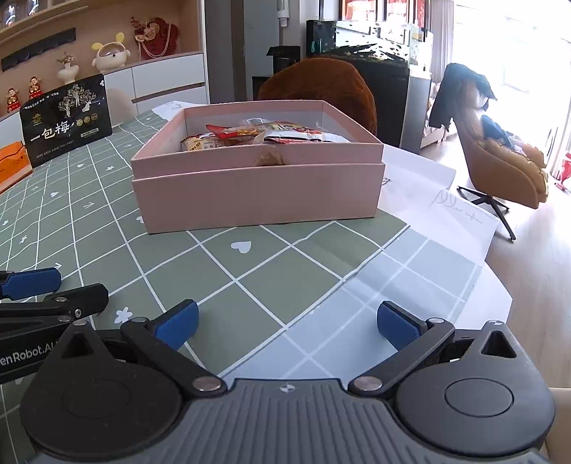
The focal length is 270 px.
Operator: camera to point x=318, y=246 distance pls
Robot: The estimated depth of point x=318, y=246 from the camera is 19.9cm.
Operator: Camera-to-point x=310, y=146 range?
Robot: By my estimate, point x=310, y=146 is 18.7cm from the camera.
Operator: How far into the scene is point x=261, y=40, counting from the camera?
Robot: Measured from the camera, point x=261, y=40 is 232.3cm away.
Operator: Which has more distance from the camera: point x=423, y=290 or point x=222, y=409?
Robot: Depth comparison of point x=222, y=409 and point x=423, y=290: the farther is point x=423, y=290.
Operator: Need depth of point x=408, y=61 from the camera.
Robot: Point x=408, y=61 has a depth from the camera of 147.7cm.
